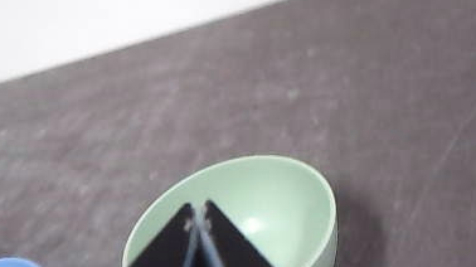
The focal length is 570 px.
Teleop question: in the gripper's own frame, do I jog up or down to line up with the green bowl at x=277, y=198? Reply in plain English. To aim directly at the green bowl at x=277, y=198, the end effector must shift, in its own frame, down.
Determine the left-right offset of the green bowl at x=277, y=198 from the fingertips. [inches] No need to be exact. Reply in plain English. The arm's lateral step to align the jaws with the green bowl at x=277, y=198 is 2 in to the right.
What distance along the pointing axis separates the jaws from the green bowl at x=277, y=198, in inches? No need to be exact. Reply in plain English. Measured along the approach axis, the fingertips are short of the green bowl at x=277, y=198 by 9 in.
